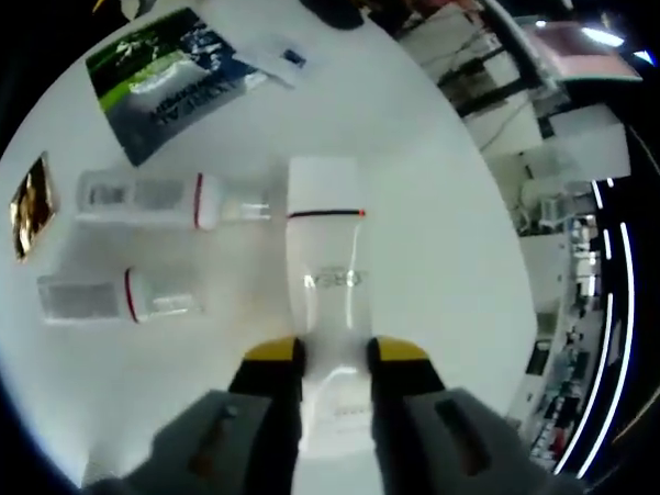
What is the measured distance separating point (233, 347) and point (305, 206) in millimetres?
97

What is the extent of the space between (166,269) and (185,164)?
0.215 feet

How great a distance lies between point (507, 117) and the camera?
3.324ft

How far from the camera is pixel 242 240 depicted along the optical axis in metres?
0.133

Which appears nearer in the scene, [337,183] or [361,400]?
[361,400]

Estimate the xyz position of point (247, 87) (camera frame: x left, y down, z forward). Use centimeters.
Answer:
(6.3, -12.0, 13.4)

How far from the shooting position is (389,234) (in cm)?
18.7

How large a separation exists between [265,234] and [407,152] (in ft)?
0.532

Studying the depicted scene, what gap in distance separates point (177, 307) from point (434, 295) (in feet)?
0.724

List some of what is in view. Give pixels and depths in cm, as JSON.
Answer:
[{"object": "desk", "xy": [447, 232], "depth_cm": 22.8}, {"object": "white bottle", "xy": [326, 276], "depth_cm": 10.9}]

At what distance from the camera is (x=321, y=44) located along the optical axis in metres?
0.168

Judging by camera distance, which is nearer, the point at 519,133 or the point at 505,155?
the point at 519,133

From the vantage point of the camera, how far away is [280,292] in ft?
0.468

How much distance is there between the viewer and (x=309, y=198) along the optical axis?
0.118m

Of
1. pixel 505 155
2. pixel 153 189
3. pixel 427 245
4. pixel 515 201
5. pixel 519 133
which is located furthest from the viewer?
pixel 515 201

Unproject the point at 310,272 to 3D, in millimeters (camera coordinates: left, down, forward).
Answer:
(10, 12, 110)

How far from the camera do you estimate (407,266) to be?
0.643 ft

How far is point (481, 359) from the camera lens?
0.898ft
